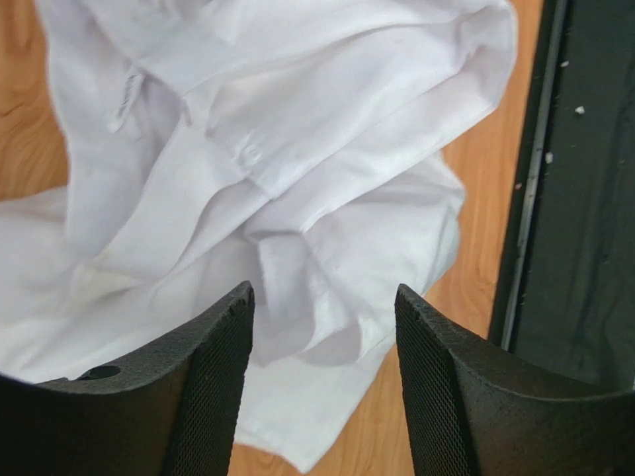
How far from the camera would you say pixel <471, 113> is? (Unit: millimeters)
The camera is 291 millimeters from pixel <471, 113>.
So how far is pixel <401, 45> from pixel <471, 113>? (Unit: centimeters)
It's about 6.6 centimeters.
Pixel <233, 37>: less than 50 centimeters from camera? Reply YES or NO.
YES.
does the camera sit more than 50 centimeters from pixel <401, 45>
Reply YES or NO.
NO.
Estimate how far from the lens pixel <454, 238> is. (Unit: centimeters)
The depth is 29.1 centimeters.
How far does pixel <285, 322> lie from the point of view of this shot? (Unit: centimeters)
24.7 centimeters.
